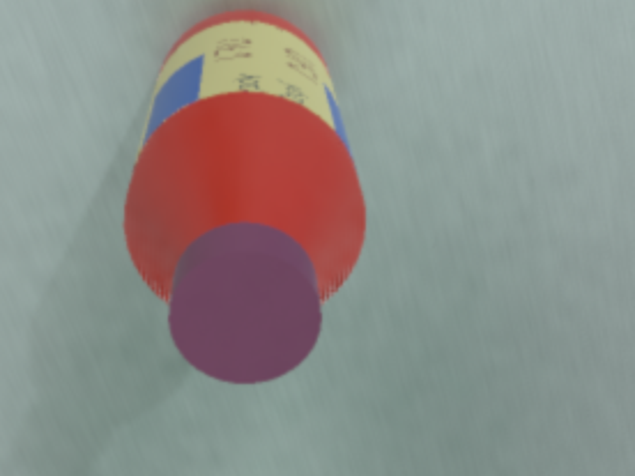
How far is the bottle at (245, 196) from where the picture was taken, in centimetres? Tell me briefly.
From the lens, the bottle at (245, 196) is about 20.3 centimetres away.
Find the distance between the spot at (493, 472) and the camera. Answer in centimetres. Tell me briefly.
The spot at (493, 472) has a depth from the camera of 39.2 centimetres.
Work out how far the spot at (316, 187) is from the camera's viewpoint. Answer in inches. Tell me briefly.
The spot at (316, 187) appears at a camera distance of 8.4 inches.
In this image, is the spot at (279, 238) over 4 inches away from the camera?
Yes
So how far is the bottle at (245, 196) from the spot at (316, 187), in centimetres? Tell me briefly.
The bottle at (245, 196) and the spot at (316, 187) sit about 1.8 centimetres from each other.
